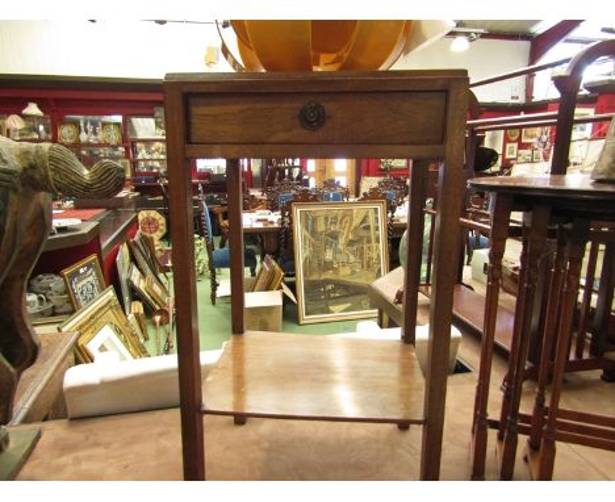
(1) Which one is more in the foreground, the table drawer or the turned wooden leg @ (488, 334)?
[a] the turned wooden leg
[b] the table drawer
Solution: [b]
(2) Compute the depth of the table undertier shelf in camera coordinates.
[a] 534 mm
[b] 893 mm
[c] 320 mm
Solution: [b]
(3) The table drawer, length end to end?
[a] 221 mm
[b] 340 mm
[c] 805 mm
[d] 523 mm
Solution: [b]
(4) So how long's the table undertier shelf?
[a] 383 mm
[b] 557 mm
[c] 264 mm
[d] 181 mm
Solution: [a]
